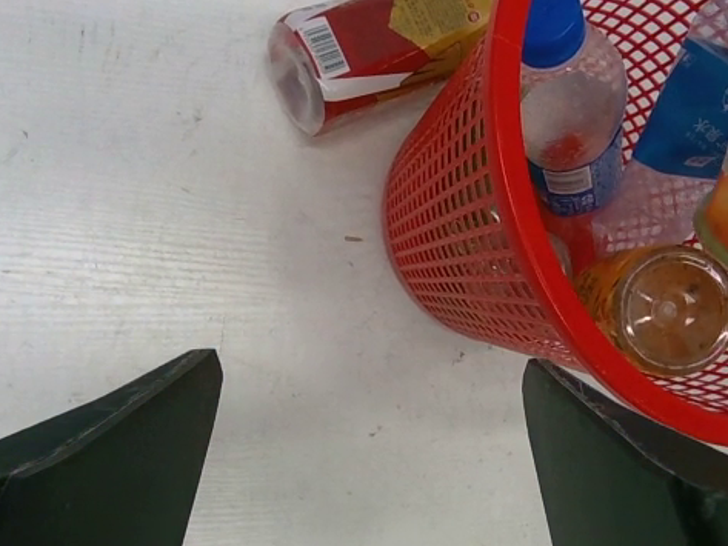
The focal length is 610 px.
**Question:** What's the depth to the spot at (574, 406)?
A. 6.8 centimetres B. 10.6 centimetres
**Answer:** B

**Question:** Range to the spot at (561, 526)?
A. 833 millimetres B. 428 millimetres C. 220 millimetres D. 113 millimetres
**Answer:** D

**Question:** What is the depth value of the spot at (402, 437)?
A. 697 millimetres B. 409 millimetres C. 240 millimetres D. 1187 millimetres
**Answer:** B

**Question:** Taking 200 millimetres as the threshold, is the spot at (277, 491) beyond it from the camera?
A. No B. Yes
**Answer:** B

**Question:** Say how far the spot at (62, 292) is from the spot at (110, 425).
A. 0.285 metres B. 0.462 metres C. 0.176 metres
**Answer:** A

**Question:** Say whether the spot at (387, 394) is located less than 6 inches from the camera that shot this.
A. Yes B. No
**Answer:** B

